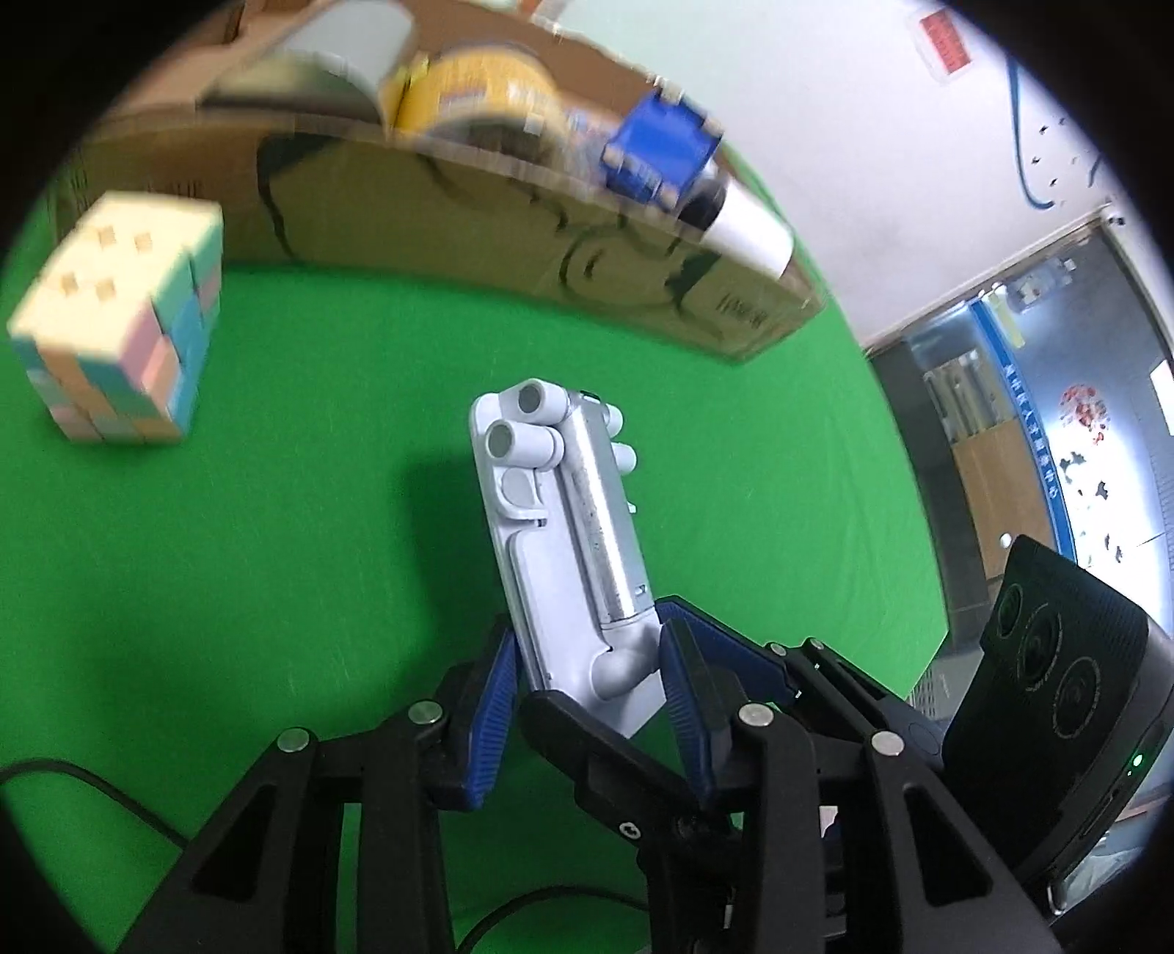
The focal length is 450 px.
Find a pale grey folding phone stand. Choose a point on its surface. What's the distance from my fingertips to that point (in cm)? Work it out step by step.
Where the fingertips would meet: pixel (588, 624), depth: about 13.1 cm
Pale grey folding phone stand: pixel (566, 529), depth: about 12.7 cm
Forward = object depth - fingertip depth = 12.7 - 13.1 = -0.4 cm
Right of the fingertips: about -0.6 cm
Down from the fingertips: about -2.8 cm
Straight-line distance = sqrt(forward^2 + right^2 + down^2) = sqrt((-0.4)^2 + (-0.6)^2 + (-2.8)^2) = 2.9 cm
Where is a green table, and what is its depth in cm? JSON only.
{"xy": [257, 551], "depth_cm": 11.3}
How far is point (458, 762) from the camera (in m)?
0.068
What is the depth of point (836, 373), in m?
0.447
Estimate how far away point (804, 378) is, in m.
0.379
